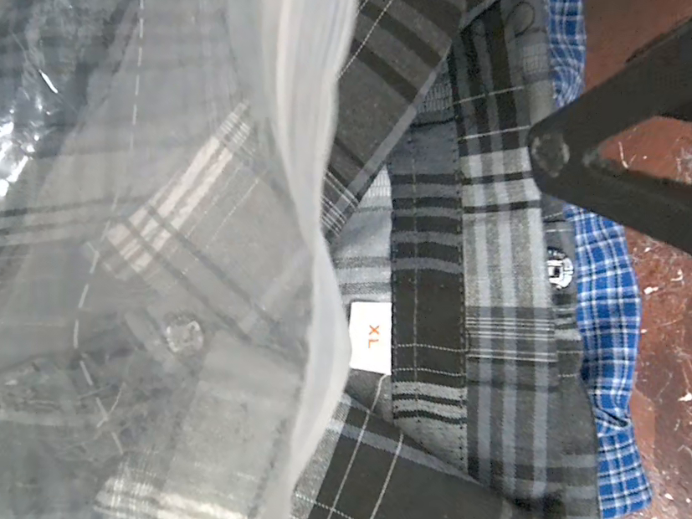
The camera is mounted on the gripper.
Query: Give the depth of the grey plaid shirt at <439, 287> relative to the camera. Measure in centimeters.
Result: about 19.9 centimeters
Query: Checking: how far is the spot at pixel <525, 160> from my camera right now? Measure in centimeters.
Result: about 19.4 centimeters
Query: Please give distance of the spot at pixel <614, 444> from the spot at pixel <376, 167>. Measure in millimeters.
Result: about 128 millimeters
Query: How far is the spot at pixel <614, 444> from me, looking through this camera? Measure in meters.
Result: about 0.217 meters
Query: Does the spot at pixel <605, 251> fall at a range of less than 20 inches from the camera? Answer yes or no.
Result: yes
